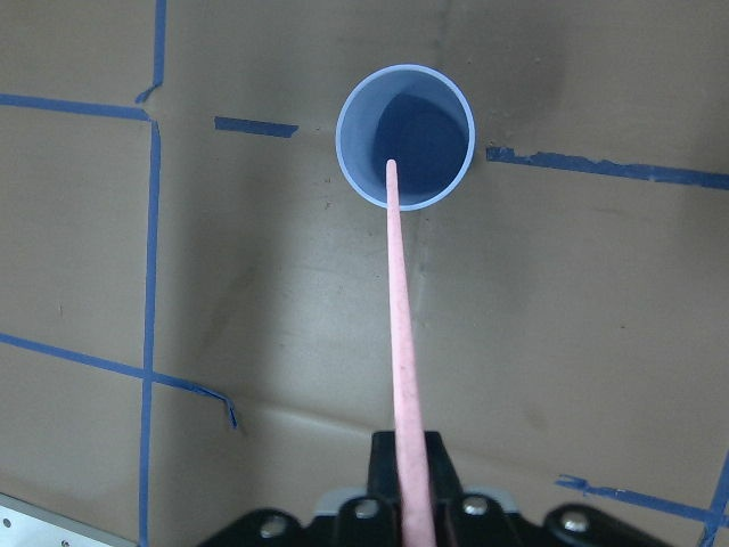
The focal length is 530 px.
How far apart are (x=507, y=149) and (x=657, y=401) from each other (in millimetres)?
213

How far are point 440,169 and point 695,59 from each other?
0.177 meters

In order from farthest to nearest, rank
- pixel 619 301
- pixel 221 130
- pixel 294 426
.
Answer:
pixel 294 426 > pixel 221 130 > pixel 619 301

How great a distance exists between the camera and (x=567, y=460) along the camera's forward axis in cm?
40.7

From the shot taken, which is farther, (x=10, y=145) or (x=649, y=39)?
(x=10, y=145)

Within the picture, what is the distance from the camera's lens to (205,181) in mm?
448

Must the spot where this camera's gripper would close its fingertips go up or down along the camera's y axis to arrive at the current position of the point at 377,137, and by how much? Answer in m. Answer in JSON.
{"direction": "up", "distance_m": 0.150}

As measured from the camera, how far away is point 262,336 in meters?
0.460

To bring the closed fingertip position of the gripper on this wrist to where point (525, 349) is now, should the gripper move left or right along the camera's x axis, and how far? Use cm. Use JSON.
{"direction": "right", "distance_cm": 10.6}

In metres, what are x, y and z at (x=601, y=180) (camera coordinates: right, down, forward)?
(0.160, -0.062, 0.365)

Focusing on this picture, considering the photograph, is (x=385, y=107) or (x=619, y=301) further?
(x=619, y=301)

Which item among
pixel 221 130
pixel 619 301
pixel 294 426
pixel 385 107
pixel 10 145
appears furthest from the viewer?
pixel 10 145

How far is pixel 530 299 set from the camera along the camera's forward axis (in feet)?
1.287

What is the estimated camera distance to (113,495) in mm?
540

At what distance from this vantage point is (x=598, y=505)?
0.406 meters

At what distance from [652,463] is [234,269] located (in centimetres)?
36.4

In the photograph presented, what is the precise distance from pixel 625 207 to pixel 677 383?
13.2 cm

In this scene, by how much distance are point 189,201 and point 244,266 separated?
0.074 meters

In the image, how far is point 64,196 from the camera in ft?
1.608

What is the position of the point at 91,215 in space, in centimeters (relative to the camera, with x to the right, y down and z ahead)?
(-25.8, -5.0, 48.6)

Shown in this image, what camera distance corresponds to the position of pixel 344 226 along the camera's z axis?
42.2 centimetres

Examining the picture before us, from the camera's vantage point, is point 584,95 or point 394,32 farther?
point 394,32

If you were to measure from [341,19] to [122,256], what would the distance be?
0.286 metres

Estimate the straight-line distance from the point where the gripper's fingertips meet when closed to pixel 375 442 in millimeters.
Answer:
18

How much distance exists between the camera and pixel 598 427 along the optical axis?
396 mm

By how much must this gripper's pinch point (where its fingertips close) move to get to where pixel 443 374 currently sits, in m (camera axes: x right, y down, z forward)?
(0.047, 0.023, 0.261)

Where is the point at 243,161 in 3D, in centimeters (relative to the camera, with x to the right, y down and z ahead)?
(-10.6, -9.0, 43.6)
